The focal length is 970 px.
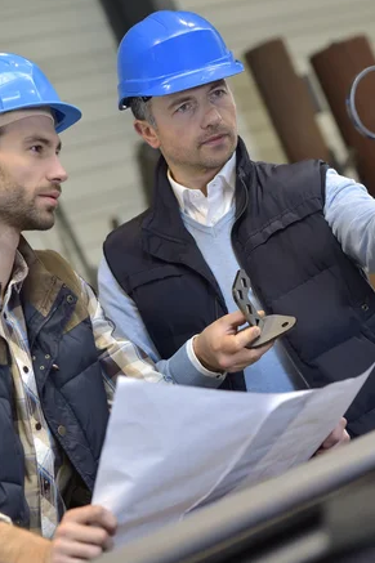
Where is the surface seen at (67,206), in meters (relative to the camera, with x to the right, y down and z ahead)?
(-0.63, -0.39, 5.08)

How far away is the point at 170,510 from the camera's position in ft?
4.40

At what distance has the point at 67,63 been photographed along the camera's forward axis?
5.14m

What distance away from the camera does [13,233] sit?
205 centimetres

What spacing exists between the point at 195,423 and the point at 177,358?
3.03 ft

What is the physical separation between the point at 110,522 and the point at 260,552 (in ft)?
0.84

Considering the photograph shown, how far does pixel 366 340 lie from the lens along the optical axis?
7.53 ft

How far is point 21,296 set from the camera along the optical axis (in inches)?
80.1

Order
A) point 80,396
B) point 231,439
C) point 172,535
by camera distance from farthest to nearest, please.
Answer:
point 80,396 > point 231,439 > point 172,535

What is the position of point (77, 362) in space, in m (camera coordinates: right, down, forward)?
(-0.23, 0.17, 2.00)

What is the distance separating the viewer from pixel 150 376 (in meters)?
2.07

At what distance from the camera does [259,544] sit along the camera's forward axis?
1.10 meters

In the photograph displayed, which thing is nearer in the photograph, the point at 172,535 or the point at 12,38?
the point at 172,535

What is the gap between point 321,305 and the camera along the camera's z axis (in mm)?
2298

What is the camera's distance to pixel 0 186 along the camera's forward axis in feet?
6.65

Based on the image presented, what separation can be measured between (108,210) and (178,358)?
3.11 m

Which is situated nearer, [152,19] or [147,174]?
[152,19]

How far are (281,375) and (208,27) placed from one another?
921mm

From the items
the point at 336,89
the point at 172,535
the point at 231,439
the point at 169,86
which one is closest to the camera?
the point at 172,535

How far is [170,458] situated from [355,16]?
5309 millimetres

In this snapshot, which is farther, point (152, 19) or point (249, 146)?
point (249, 146)

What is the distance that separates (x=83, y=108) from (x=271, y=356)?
3127 mm

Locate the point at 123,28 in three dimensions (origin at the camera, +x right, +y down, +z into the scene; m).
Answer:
(-0.34, -1.34, 5.12)
